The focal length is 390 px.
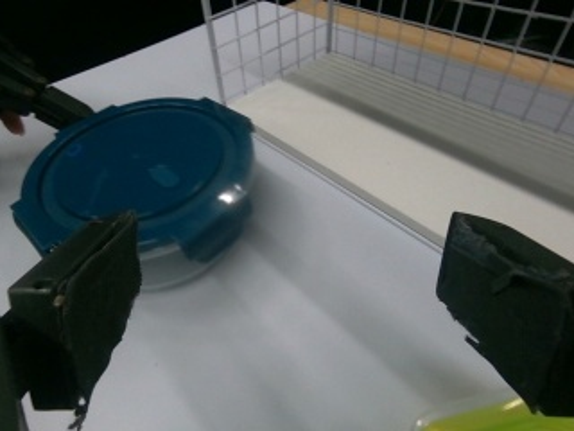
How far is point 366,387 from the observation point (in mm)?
210

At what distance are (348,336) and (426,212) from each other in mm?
104

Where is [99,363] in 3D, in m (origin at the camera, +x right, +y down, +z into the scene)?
(-0.035, 0.028, 0.070)

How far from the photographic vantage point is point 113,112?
0.895ft

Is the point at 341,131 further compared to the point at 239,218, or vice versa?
the point at 341,131

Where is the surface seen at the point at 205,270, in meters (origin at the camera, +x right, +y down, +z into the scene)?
(-0.056, 0.037, 0.263)

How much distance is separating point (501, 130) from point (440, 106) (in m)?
0.054

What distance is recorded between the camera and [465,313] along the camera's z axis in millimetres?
89

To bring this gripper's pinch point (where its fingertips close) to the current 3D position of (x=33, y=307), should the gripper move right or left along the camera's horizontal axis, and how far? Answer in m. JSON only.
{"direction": "left", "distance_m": 0.038}

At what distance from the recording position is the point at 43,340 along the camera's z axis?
0.196ft

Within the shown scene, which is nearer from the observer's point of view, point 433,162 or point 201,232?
point 201,232

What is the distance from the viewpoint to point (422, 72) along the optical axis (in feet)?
1.401

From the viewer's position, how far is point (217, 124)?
0.258m

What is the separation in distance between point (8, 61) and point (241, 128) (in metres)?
0.188

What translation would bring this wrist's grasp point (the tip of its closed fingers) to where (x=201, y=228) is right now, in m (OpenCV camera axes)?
(-0.043, 0.001, 0.087)

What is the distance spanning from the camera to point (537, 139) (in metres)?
0.325

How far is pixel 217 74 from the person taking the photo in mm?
367

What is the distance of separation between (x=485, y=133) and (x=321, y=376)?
240mm

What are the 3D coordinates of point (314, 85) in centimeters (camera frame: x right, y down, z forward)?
(2.7, -13.2, 40.0)

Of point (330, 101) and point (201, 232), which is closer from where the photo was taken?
point (201, 232)

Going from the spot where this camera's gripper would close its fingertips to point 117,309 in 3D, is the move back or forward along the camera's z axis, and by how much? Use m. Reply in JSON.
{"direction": "back", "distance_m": 0.035}

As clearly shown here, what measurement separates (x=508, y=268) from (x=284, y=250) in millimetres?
205

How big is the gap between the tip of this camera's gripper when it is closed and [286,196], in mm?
199

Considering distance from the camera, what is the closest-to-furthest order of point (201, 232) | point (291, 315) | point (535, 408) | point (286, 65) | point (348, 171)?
point (535, 408) → point (201, 232) → point (291, 315) → point (348, 171) → point (286, 65)

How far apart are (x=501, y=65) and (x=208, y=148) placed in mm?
362

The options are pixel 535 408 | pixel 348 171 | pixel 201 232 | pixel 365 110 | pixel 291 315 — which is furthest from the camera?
pixel 365 110

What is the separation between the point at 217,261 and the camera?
0.268 metres
